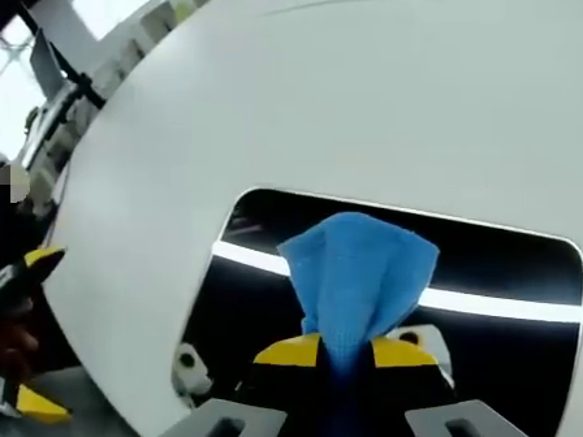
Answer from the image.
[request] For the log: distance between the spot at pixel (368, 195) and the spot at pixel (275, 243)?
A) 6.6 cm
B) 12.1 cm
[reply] A
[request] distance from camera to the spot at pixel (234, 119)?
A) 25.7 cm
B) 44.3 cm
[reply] A
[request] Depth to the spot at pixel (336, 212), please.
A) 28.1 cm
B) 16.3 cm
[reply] B
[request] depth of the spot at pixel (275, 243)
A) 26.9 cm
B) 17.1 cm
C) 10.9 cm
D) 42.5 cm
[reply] B
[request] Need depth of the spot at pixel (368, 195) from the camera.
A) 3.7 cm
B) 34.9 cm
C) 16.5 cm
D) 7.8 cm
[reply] C
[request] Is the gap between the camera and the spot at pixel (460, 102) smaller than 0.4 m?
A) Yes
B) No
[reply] A
